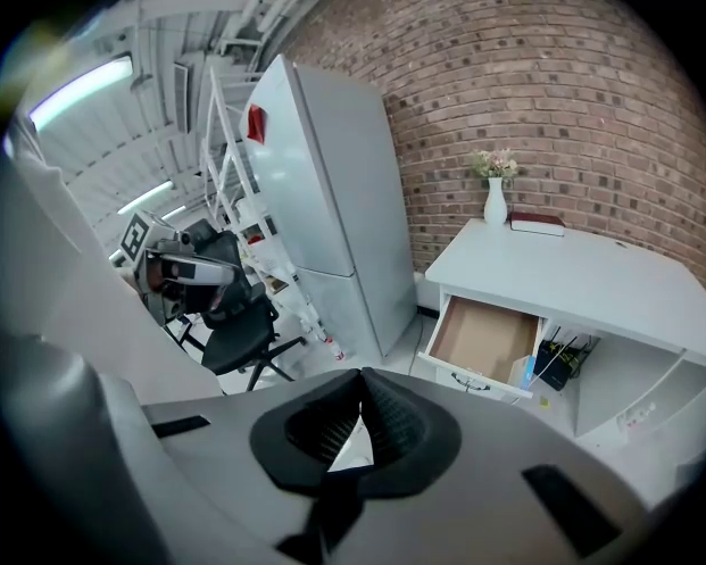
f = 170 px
Along the camera's viewing axis, the spot at (459, 172) is 72 centimetres out.
Looking through the camera, the spot at (453, 172) is about 74 centimetres away.
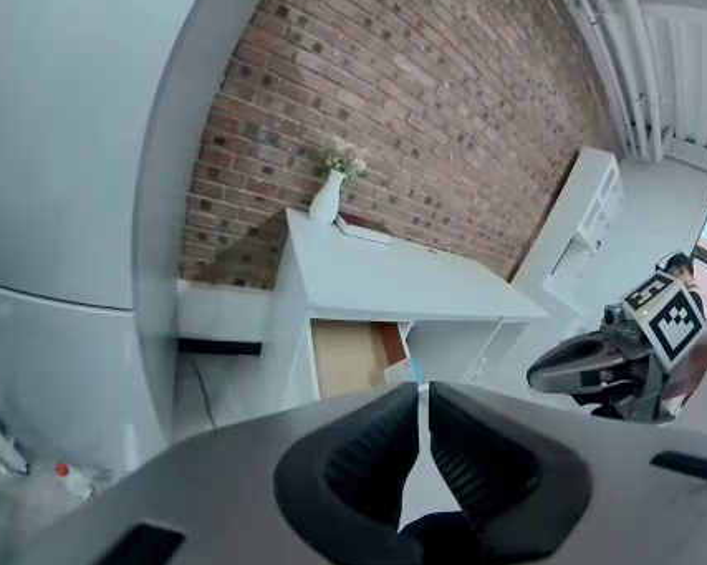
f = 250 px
Along the camera's viewing axis, the spot at (247, 231) is 107 centimetres out.
Looking through the camera, the spot at (490, 98) is about 100 centimetres away.
